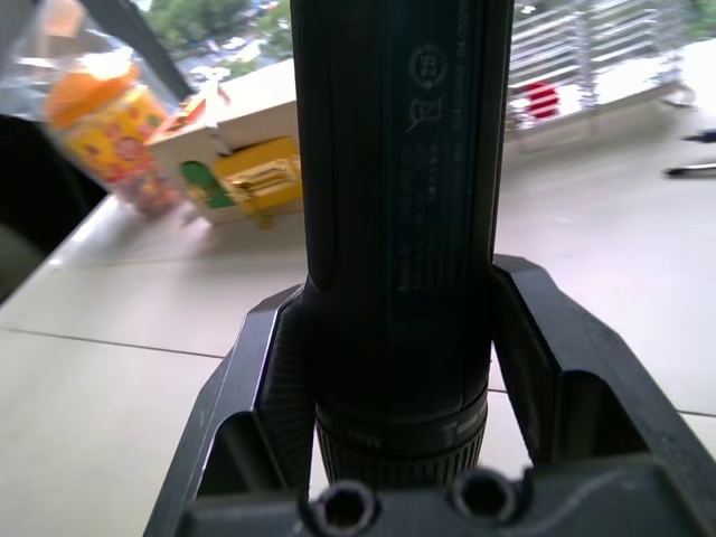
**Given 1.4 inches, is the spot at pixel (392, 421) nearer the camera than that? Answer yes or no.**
No

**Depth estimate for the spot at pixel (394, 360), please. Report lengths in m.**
Approximately 0.07 metres.

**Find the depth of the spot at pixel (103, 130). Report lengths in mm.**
Looks like 439 millimetres.

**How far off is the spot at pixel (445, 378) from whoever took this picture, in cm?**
8 centimetres or so.

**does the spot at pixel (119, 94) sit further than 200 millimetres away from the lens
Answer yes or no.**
Yes

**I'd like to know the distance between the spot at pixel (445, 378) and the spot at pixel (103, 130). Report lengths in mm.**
484 millimetres

